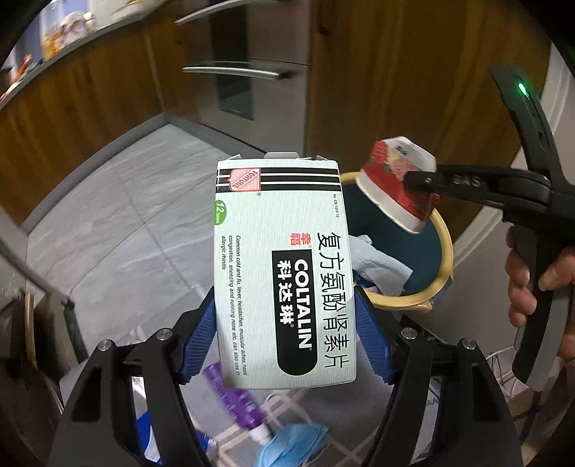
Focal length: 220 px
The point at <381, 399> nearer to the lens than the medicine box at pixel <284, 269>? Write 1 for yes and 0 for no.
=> 0
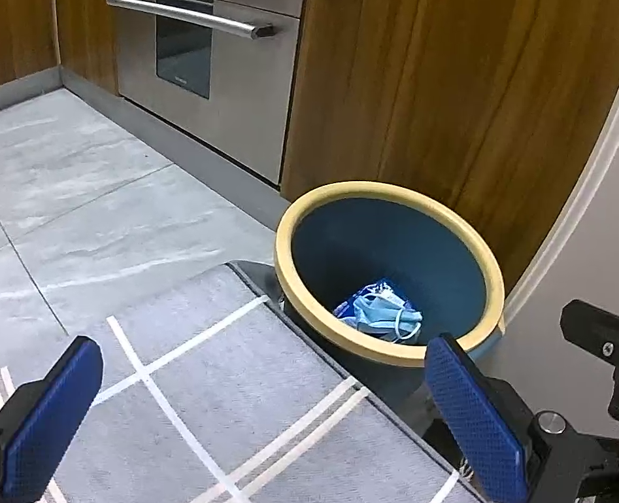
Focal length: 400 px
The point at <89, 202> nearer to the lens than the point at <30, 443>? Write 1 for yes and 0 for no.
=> 0
